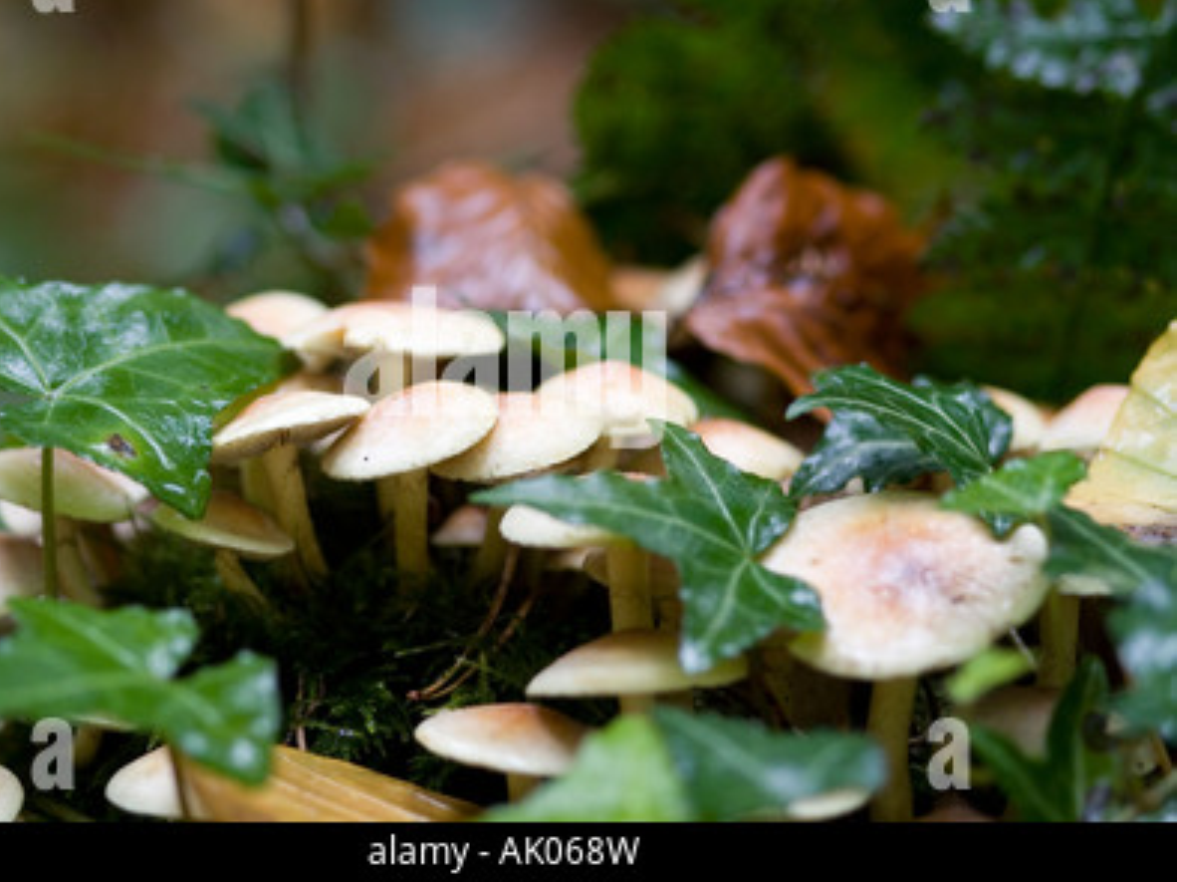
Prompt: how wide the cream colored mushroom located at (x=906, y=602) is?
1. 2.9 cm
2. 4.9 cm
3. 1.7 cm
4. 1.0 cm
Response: 2

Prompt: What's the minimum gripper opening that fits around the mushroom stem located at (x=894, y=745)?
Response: 0.6 cm

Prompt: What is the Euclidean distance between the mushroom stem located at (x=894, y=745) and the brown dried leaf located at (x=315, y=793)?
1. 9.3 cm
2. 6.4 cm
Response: 1

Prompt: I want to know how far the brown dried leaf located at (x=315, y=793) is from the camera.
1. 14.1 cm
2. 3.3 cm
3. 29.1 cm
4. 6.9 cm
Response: 3

